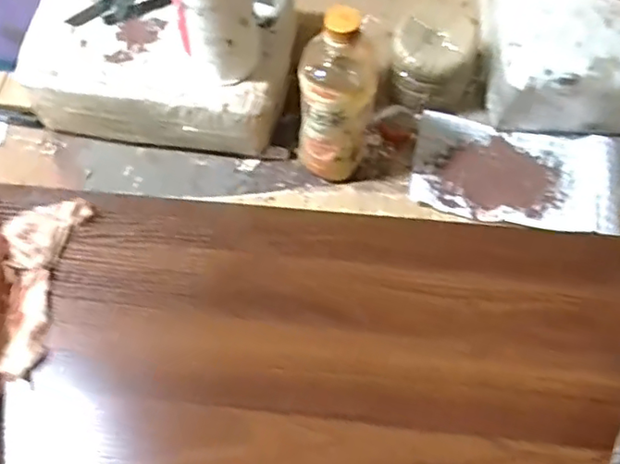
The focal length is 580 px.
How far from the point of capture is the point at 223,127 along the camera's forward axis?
2.043ft

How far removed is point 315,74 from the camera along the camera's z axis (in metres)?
0.553

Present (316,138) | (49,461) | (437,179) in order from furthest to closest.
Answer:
(437,179) → (316,138) → (49,461)

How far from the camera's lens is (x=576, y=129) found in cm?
72.0

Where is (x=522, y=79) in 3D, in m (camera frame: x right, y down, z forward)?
(0.226, -0.164, 0.646)

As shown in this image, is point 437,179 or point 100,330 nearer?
point 100,330

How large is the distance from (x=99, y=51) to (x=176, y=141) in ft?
0.410

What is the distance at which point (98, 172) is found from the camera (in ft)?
2.237

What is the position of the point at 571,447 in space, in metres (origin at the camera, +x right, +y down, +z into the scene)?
(0.215, 0.179, 0.489)

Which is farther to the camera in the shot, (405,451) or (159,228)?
(159,228)

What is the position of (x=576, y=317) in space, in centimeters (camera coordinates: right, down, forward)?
(23.8, 7.7, 53.5)

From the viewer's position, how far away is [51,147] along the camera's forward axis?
0.695 m

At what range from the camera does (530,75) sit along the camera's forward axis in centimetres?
64.3

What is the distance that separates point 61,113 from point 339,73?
13.11 inches

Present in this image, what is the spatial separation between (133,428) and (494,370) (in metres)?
0.316

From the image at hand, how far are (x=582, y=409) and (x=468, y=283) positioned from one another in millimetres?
138

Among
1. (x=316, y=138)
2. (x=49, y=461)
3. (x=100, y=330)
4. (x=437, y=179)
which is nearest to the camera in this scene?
(x=49, y=461)

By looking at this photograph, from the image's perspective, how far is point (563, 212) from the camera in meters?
0.666

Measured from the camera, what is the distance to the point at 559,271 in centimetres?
55.8

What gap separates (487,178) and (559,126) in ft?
0.352

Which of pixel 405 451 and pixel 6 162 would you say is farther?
pixel 6 162

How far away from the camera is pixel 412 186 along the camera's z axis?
0.670 meters
